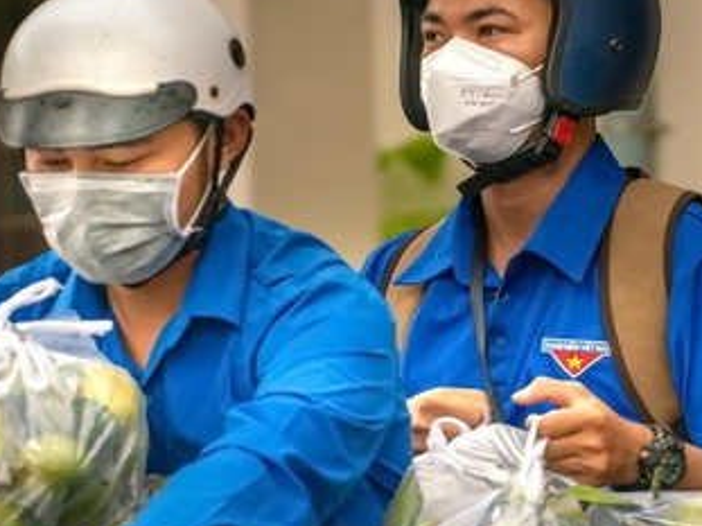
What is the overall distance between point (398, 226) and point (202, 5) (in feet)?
24.7

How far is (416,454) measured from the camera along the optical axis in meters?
8.22

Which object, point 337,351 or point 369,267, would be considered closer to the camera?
point 337,351

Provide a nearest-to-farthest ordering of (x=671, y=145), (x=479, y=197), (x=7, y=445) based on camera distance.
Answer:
(x=7, y=445)
(x=479, y=197)
(x=671, y=145)

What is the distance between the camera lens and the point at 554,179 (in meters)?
8.66

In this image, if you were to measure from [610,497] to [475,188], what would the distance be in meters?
1.08

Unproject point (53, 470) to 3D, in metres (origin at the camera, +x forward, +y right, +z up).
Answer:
(7.12, -0.31, -0.22)

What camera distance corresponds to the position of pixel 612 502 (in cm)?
765

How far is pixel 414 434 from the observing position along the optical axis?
325 inches

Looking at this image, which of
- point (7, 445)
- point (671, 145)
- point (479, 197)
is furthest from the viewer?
point (671, 145)

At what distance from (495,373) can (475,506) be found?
3.08 ft

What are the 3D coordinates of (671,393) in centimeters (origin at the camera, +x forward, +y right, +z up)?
(823, 39, -16)

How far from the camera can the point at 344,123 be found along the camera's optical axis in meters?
16.1

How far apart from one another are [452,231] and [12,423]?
1.76 m

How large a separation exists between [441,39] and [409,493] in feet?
3.73

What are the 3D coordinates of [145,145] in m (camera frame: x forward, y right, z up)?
(7.58, -0.23, 0.13)

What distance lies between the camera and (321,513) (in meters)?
7.20

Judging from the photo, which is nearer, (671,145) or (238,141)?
(238,141)

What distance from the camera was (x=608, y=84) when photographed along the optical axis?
8533mm

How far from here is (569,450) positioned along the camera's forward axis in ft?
25.6

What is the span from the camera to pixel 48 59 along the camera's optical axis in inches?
298

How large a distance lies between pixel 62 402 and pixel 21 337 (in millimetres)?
258
